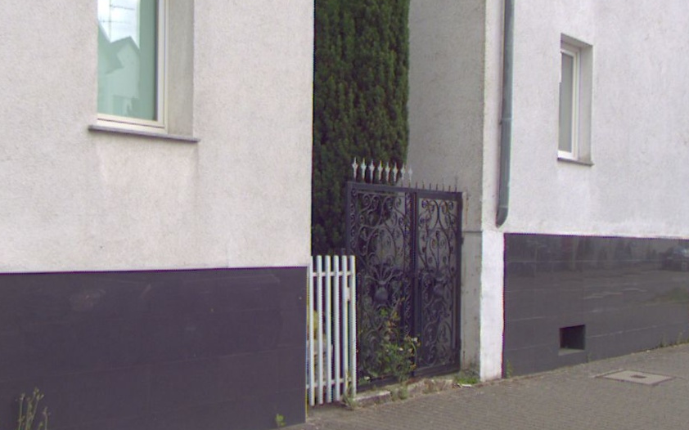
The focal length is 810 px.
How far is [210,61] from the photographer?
5447mm

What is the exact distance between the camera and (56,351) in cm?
448

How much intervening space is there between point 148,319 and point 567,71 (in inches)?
287

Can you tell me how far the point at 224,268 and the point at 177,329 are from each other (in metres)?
0.56

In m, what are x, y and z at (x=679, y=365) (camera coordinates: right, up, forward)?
(3.90, -1.72, 10.38)

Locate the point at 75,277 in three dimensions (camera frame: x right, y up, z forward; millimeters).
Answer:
(-1577, -353, 4590)

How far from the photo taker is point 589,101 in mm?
10556

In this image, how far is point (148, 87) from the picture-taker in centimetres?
557

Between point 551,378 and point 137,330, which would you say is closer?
point 137,330

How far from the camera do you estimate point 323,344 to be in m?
6.61

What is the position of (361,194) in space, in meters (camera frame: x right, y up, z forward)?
(0.14, 0.18, 7.61)

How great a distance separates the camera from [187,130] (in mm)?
5370

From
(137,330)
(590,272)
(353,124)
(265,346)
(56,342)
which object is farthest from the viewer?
(590,272)

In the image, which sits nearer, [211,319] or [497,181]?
[211,319]

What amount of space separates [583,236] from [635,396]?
2.52 meters

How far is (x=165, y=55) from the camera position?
551 cm

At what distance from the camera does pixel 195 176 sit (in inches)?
211

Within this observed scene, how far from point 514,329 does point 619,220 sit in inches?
116

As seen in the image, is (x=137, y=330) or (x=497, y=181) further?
(x=497, y=181)

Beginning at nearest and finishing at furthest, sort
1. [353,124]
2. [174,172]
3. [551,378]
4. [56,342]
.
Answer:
1. [56,342]
2. [174,172]
3. [353,124]
4. [551,378]

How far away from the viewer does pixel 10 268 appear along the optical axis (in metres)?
4.28

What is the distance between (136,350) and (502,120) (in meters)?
5.08

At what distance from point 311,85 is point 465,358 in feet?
10.2
